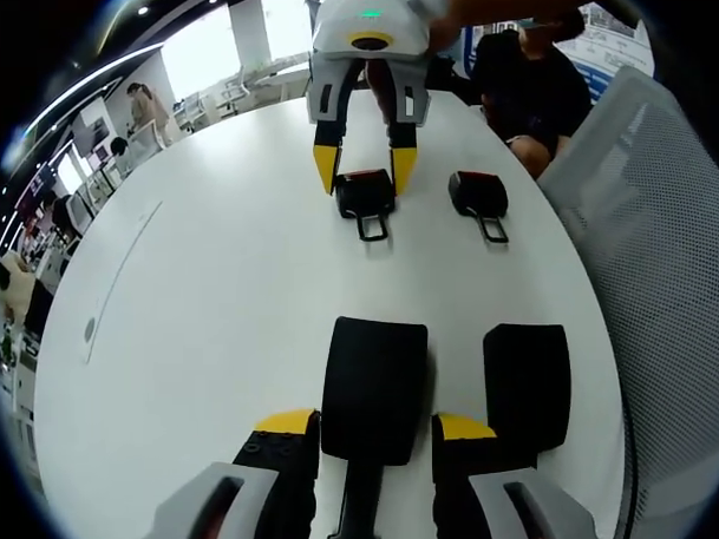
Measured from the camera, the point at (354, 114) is 40.9 cm away.
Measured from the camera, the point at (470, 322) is 15.3 cm away.
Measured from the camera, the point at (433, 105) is 43.8 cm away.
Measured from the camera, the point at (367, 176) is 21.6 cm away.
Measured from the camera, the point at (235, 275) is 19.5 cm away.
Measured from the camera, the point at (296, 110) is 49.1 cm away.
